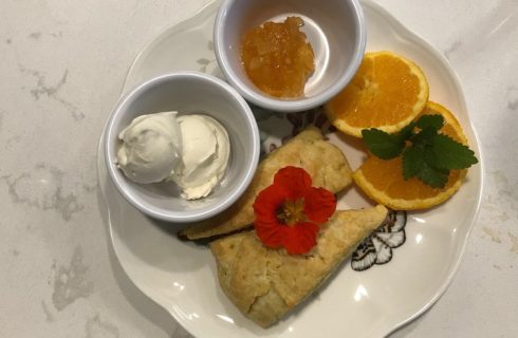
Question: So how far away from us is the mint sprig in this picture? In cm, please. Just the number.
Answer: 47.5

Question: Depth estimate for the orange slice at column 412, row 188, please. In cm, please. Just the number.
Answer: 48.6

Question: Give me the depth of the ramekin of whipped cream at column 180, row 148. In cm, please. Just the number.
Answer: 45.9

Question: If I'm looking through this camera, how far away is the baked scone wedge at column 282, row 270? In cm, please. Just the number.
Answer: 47.5

